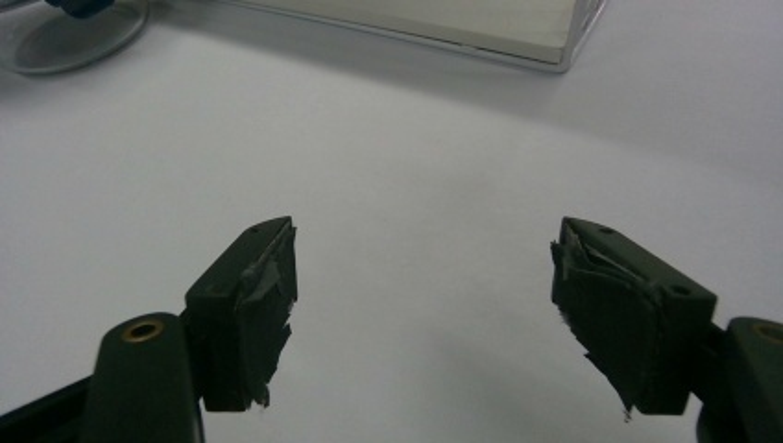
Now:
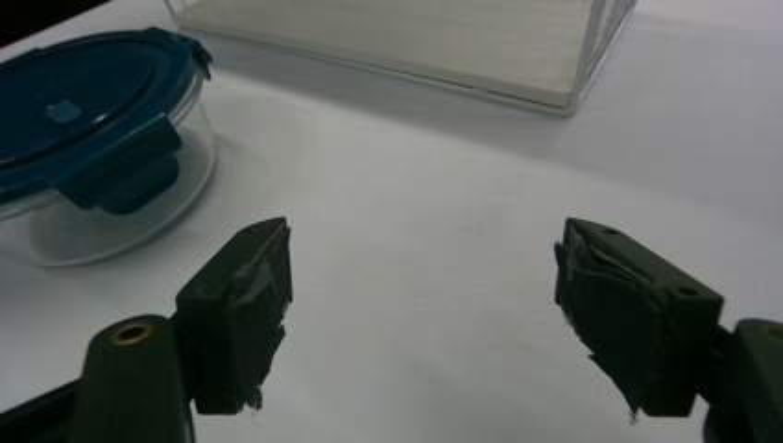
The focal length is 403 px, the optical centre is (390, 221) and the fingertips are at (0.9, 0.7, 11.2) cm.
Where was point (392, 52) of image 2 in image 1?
[374, 7]
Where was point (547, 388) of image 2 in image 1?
[541, 362]
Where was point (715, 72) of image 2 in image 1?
[719, 22]
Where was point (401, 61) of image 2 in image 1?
[384, 17]
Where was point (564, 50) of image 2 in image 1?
[557, 2]
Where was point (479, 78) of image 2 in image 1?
[466, 33]
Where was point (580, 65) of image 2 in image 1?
[575, 17]
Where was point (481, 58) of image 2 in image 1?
[469, 11]
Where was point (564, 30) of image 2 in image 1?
out of view
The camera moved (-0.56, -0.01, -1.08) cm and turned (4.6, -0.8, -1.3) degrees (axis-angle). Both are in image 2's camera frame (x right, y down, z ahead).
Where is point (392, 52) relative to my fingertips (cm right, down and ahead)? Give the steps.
In image 1: (374, 7)
Lens distortion: small
Corrected for the turn = (374, 7) rotated by (-4.6, 0.8, 1.3) degrees = (384, 47)
Disparity in x = 384 - 392 = -8 px, too small to triangulate
Depth by eye ≈ 29.2 cm
Right of the camera = (x - centre x) * depth / focal length = (392 - 390) * 29.2 / 403 = 0.1 cm
Down from the camera = (y - centre y) * depth / focal length = (52 - 221) * 29.2 / 403 = -12.2 cm
Offset = (right, down, depth) - fingertips = (0.1, -12.2, 29.2) - (0.9, 0.7, 11.2) = (-0.8, -12.9, 18.0) cm
Between the fingers? no
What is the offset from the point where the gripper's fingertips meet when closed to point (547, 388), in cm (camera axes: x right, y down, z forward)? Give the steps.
In image 1: (541, 362)
Lens distortion: small, but the parallax is too slight for a reliable depth
Depth by eye ≈ 14.9 cm
Right of the camera = (x - centre x) * depth / focal length = (547 - 390) * 14.9 / 403 = 5.8 cm
Down from the camera = (y - centre y) * depth / focal length = (388 - 221) * 14.9 / 403 = 6.2 cm
Offset = (right, down, depth) - fingertips = (5.8, 6.2, 14.9) - (0.9, 0.7, 11.2) = (4.9, 5.5, 3.7) cm
Between the fingers? no
